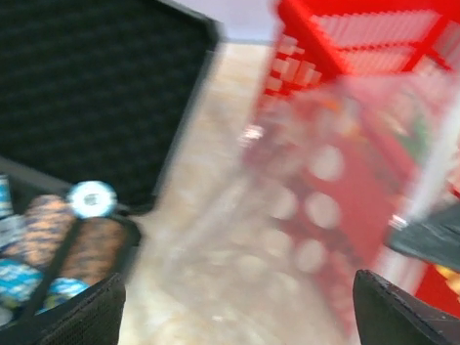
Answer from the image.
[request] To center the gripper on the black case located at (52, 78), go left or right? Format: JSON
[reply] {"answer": "left"}
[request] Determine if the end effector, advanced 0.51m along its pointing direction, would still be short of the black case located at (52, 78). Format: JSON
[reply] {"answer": false}
